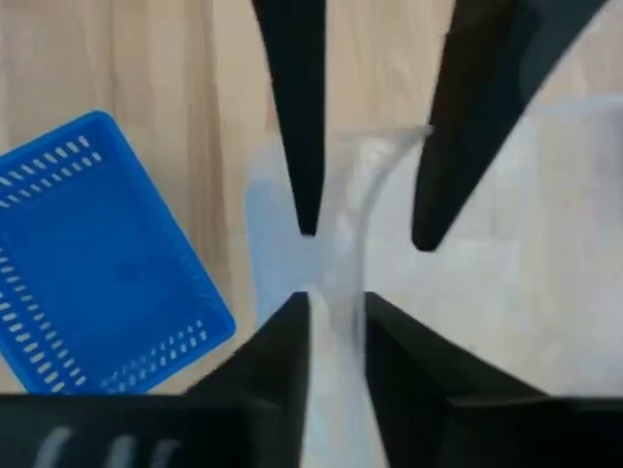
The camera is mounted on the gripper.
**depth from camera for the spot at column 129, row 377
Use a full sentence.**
From the lens, the spot at column 129, row 377 is about 0.262 metres away.

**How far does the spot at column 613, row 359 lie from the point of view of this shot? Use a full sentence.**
Relative to the camera, the spot at column 613, row 359 sits at a depth of 0.397 metres.

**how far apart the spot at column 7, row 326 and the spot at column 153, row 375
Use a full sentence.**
The real-world distance between the spot at column 7, row 326 and the spot at column 153, row 375 is approximately 0.085 metres.

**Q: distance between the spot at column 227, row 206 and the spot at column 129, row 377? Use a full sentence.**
The 3D distance between the spot at column 227, row 206 and the spot at column 129, row 377 comes to 0.133 metres.

